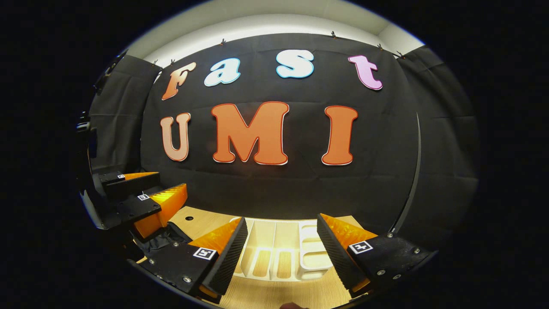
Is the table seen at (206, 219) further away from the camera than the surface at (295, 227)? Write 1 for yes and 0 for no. 1
